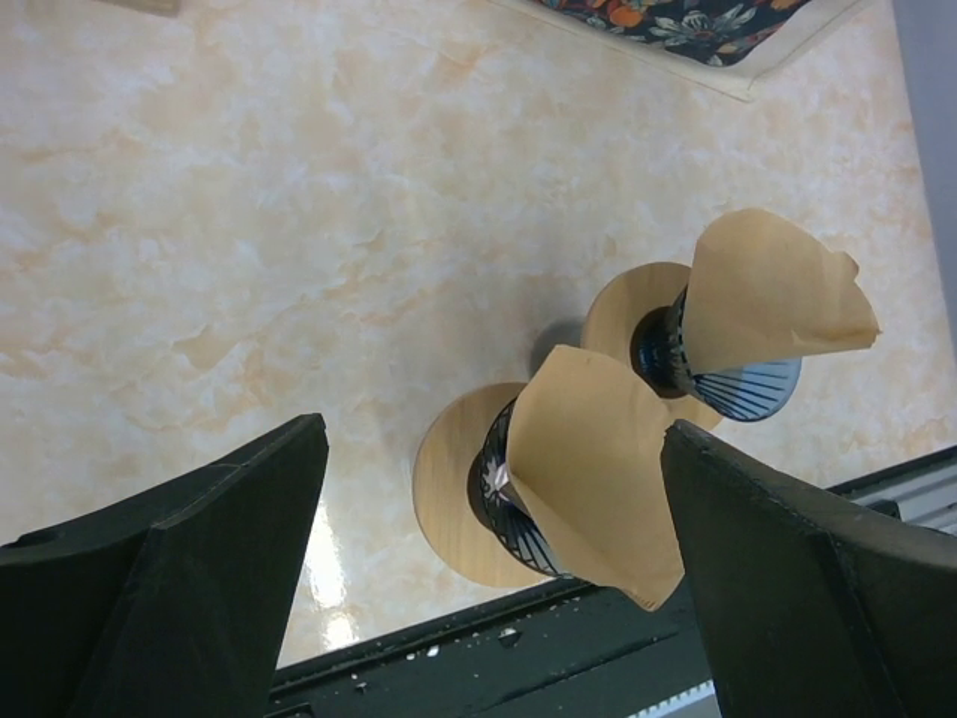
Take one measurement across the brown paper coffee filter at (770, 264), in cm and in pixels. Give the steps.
Physical size ≈ 7.9 cm
Opposite edges: (762, 210), (785, 358)
Size in the image = √((785 − 762)² + (358 − 210)²) = 150 px
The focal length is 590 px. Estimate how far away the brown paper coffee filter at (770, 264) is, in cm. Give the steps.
Distance from the camera = focal length × physical size ÷ size in the image = 590 × 7.9 ÷ 150 = 31.1 cm
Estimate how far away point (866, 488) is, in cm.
61.9
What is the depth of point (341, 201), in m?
0.461
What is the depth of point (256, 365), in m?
0.435
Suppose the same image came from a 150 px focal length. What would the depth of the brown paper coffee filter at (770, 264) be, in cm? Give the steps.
Distance from the camera = focal length × physical size ÷ size in the image = 150 × 7.9 ÷ 150 = 7.9 cm
